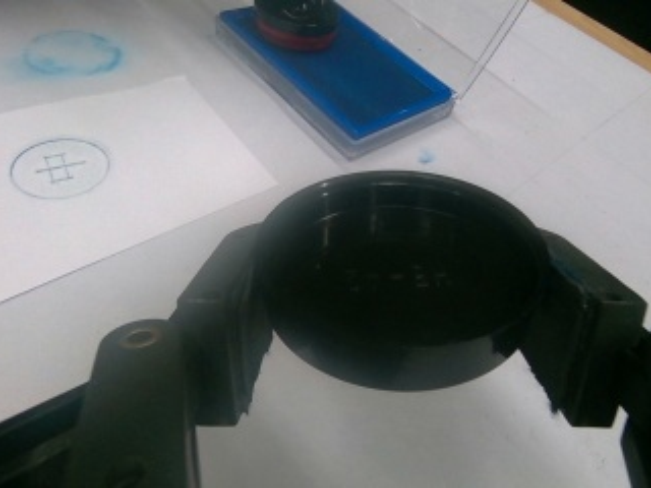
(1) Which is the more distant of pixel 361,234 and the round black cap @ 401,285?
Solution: Of the two, pixel 361,234 and the round black cap @ 401,285, the farther is pixel 361,234.
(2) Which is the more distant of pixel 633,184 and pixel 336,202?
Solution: Of the two, pixel 633,184 and pixel 336,202, the farther is pixel 633,184.
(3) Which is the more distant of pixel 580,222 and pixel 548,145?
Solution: Of the two, pixel 580,222 and pixel 548,145, the farther is pixel 548,145.
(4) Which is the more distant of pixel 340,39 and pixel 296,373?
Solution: Of the two, pixel 340,39 and pixel 296,373, the farther is pixel 340,39.
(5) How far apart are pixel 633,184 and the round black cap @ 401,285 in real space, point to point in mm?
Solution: From pixel 633,184 to the round black cap @ 401,285 it is 248 millimetres.
